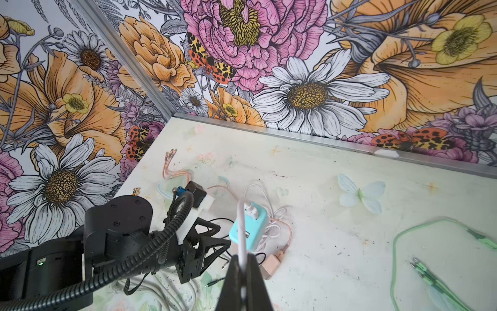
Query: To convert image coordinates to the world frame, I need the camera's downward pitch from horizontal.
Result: 53°.
